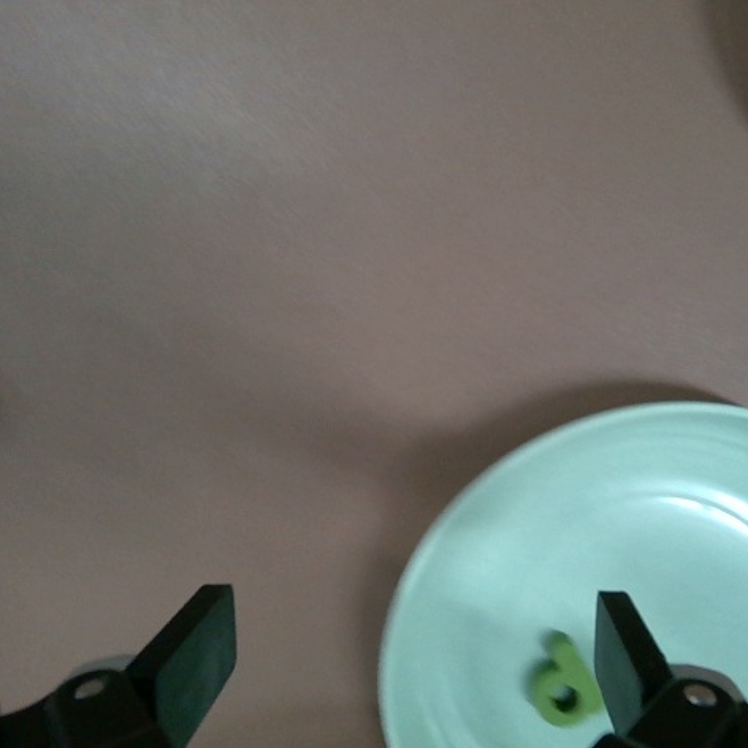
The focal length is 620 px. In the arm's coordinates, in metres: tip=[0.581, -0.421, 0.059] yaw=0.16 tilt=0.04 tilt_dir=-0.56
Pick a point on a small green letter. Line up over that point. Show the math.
Small green letter: pixel (563, 683)
Going straight down, the gripper lands at: (420, 551)
Offset right in the image ≈ 0.052 m
Offset up in the image ≈ -0.056 m
Image right, in the arm's axes = (cos(yaw), sin(yaw)) = (cos(0.16), sin(0.16)) = (0.987, 0.159)
Image up, in the arm's axes = (-sin(yaw), cos(yaw)) = (-0.159, 0.987)
Move = offset right · image right + offset up · image up = 0.052 · (0.987, 0.159) + (-0.056) · (-0.159, 0.987) = (0.060, -0.047) m
New position = tip + move = (0.581, -0.421) + (0.060, -0.047) = (0.641, -0.468) m
Length of the move = √(0.060² + (-0.047)²) = 0.076 m
Lined up before the move (within 0.02 m)? 0.076 ≥ 0.02, so no
